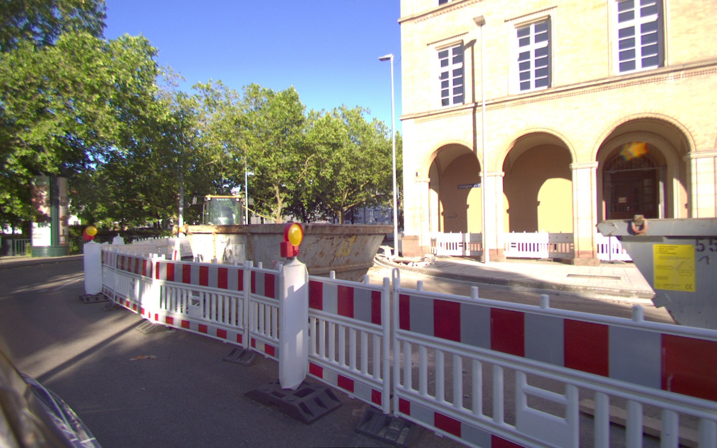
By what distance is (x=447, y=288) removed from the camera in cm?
1028

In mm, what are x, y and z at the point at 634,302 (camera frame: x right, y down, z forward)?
(6182, 1708, 8178)

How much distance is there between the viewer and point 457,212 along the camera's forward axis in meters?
18.1

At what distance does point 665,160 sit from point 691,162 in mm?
3806

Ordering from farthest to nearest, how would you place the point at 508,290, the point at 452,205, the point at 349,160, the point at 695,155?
1. the point at 349,160
2. the point at 452,205
3. the point at 695,155
4. the point at 508,290

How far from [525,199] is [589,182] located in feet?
13.1

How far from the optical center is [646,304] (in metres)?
8.07

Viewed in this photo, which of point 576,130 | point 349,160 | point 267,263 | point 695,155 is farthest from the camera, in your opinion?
point 349,160

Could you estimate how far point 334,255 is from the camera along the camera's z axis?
5.32 metres

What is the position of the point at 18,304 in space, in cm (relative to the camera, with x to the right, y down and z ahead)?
(-675, 161, 751)

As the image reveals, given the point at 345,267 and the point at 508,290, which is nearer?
the point at 345,267

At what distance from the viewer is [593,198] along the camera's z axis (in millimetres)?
12364

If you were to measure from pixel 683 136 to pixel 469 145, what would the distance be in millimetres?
6388

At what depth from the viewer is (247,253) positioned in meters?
5.55

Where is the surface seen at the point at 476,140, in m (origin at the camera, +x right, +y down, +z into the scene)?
(4.80, -3.09, 14.44)

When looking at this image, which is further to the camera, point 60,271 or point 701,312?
point 60,271

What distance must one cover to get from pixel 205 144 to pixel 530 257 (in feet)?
83.9

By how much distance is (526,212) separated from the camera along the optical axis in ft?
53.7

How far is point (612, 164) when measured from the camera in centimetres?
1659

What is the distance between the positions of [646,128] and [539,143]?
3.63 metres

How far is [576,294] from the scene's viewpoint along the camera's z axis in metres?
8.89

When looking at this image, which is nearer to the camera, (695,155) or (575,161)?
(695,155)

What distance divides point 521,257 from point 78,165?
28.4 metres
